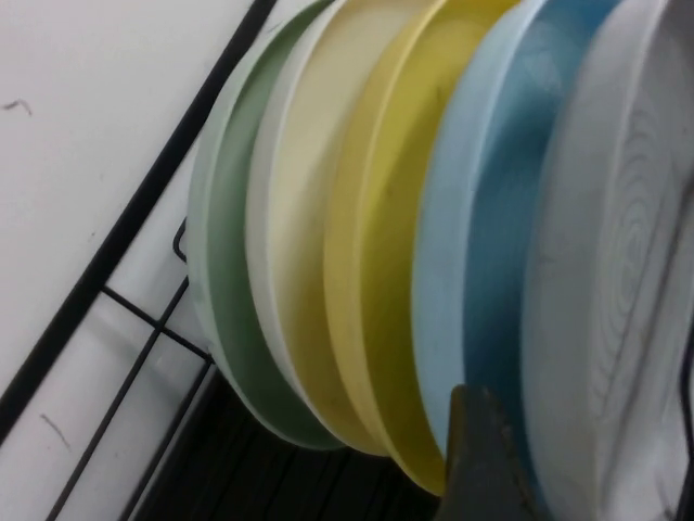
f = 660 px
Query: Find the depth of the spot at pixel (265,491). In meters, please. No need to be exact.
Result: Looks like 0.36 metres.
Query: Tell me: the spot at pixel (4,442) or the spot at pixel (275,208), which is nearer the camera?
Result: The spot at pixel (275,208) is closest.
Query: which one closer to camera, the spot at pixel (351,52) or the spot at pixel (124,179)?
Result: The spot at pixel (351,52) is nearer.
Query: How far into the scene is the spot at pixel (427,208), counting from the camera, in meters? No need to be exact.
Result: Depth: 0.17 metres.
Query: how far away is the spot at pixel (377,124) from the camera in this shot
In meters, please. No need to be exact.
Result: That's 0.17 metres.
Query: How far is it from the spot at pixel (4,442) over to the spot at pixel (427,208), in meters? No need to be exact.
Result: I get 0.22 metres.
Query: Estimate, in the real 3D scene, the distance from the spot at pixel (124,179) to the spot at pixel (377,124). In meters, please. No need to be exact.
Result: I get 0.17 metres.
